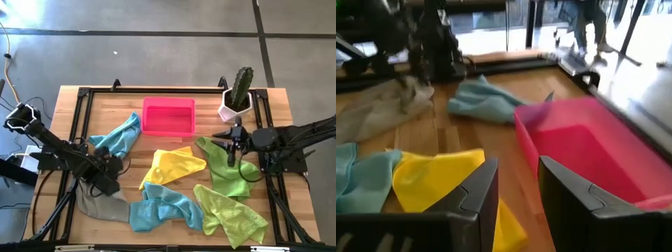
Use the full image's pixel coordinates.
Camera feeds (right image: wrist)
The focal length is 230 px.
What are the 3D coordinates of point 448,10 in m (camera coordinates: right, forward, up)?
(-0.228, 0.919, 0.471)

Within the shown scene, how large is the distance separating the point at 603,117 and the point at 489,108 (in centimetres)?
25.5

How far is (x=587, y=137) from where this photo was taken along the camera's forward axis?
49.6 cm

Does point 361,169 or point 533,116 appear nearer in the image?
point 361,169

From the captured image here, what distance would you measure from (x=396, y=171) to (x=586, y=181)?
0.37 metres

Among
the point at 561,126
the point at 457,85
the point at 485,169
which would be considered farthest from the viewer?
the point at 457,85

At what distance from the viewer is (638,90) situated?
8.122ft

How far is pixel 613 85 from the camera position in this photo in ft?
8.31

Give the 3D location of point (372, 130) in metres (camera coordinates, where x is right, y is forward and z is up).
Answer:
(-0.287, 0.483, -0.010)

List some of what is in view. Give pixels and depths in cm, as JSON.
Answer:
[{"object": "yellow towel", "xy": [435, 178], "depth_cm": 36.0}, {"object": "tray", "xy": [600, 154], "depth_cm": 45.8}]

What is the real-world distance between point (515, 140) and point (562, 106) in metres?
0.12

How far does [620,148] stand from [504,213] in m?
0.28

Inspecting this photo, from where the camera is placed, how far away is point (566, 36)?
3.27 metres

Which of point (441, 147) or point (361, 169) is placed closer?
point (361, 169)

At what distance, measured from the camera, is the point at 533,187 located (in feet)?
1.28

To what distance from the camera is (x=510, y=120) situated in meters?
0.52

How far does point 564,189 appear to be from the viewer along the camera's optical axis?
7.4 cm

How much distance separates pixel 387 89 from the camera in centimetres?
57.3
